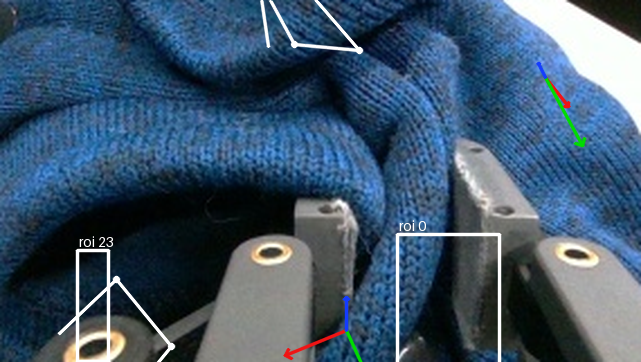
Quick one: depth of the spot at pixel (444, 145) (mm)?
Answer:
Approx. 90 mm
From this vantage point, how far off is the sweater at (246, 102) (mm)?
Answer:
Approx. 94 mm
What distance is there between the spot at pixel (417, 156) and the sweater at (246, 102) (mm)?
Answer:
Approx. 34 mm
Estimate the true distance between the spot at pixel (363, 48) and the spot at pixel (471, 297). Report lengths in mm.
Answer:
Approx. 52 mm
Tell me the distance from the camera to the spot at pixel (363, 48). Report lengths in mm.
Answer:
Approx. 98 mm
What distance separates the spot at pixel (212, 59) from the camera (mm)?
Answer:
Approx. 89 mm
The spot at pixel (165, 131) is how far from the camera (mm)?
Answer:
Approx. 87 mm
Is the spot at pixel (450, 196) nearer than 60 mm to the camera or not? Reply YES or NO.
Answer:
NO
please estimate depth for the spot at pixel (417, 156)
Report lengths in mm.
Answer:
Approx. 88 mm
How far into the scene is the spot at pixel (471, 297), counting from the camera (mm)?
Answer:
Approx. 82 mm
